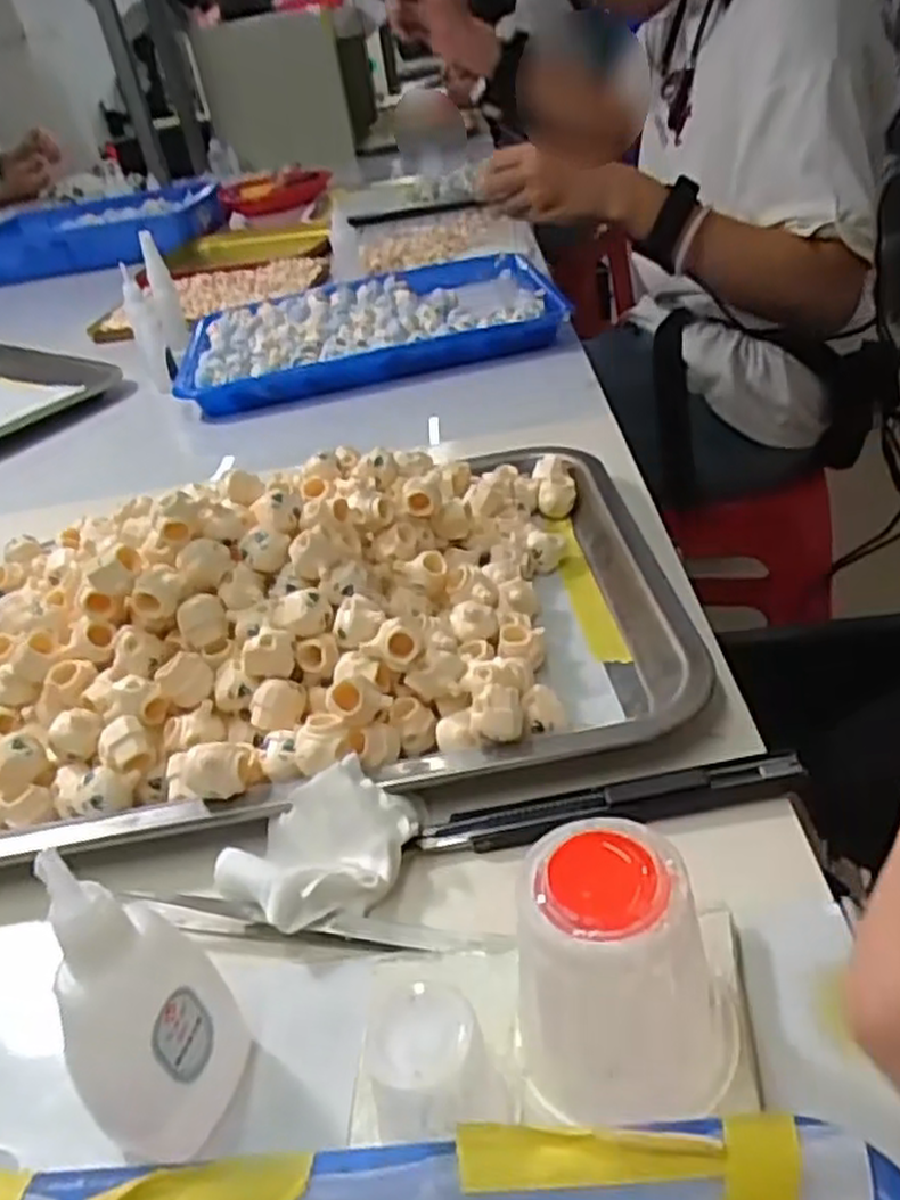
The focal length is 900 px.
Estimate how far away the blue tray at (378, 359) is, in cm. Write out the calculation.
Endpoints: (172, 389), (568, 304)
Real size ≈ 36.6 cm
Size in the image = sqrt((568 - 172)^2 + (389 - 304)^2) = 405 px
Distance = focal length * real size / size in the image = 900 * 36.6 / 405 = 81.3 cm
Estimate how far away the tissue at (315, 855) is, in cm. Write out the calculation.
Endpoints: (266, 922), (410, 802)
Real size ≈ 6.4 cm
Size in the image = sqrt((410 - 266)^2 + (922 - 802)^2) = 187 px
Distance = focal length * real size / size in the image = 900 * 6.4 / 187 = 30.8 cm
